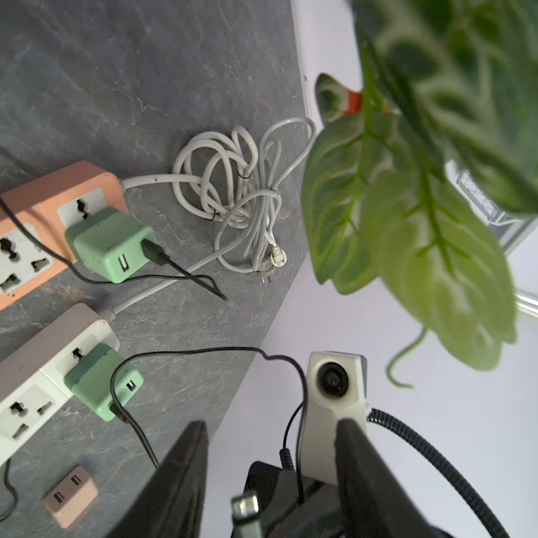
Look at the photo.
Planning a pinch grasp on the green adapter at <105, 238>: how wide is it? Answer in cm.

Roughly 5.2cm.

